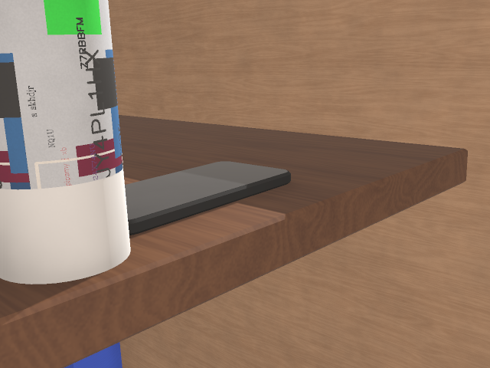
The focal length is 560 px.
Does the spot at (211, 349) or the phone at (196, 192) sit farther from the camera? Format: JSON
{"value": "spot at (211, 349)"}
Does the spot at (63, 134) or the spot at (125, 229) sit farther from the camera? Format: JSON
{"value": "spot at (125, 229)"}
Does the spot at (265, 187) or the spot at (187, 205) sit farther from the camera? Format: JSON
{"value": "spot at (265, 187)"}
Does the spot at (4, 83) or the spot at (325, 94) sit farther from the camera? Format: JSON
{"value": "spot at (325, 94)"}
